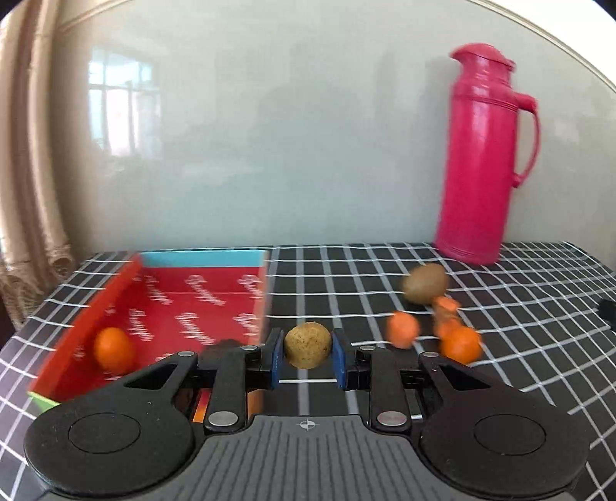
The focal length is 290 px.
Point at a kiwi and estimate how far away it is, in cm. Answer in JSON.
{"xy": [425, 283], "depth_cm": 31.3}
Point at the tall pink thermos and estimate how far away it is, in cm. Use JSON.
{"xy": [482, 158], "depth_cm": 37.1}
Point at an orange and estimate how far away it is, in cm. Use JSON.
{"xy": [114, 350], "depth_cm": 20.0}
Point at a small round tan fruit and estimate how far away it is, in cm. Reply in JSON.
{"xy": [308, 345], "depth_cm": 12.2}
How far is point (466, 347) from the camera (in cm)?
22.6
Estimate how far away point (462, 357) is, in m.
0.22
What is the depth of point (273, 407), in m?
0.21
